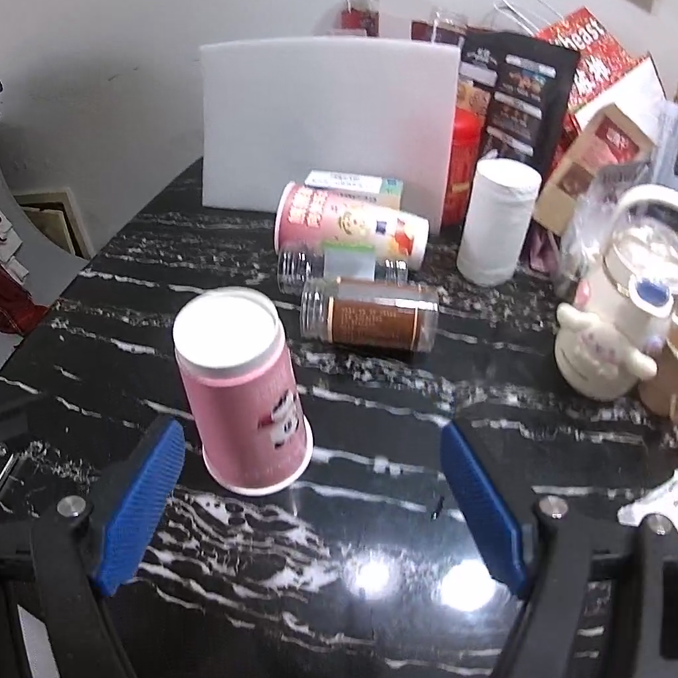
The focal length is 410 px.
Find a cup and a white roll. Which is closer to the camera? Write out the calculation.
Cup: at (230, 348), depth ≈ 21.2 cm
White roll: at (507, 186), depth ≈ 36.8 cm
Compare the depths: 21.2 < 36.8
Closer to the camera: cup
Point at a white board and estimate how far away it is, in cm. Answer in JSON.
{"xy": [289, 108], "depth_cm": 49.1}
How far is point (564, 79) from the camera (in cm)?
34.3
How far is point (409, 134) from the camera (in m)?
0.454
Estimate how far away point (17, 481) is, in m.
0.279
